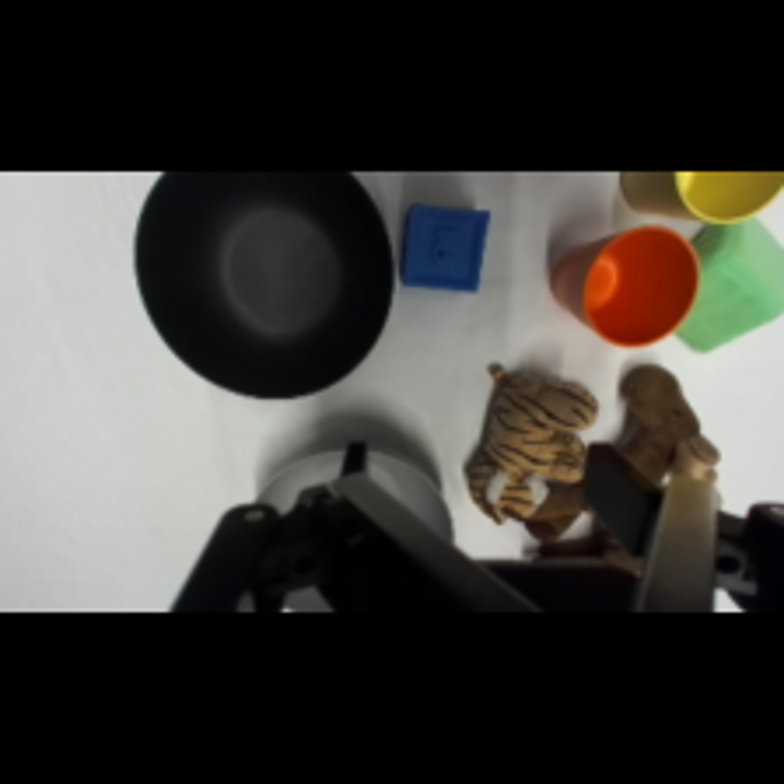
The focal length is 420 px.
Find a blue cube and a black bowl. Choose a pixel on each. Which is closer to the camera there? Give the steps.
Blue cube: at (446, 250), depth ≈ 30.4 cm
Black bowl: at (264, 285), depth ≈ 35.3 cm
Comparison: 30.4 < 35.3
Answer: blue cube
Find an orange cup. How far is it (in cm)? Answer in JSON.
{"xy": [635, 288], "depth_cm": 33.9}
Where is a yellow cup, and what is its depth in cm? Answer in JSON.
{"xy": [712, 197], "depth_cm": 31.7}
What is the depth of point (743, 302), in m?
0.329
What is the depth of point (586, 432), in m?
0.402
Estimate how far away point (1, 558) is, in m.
0.420
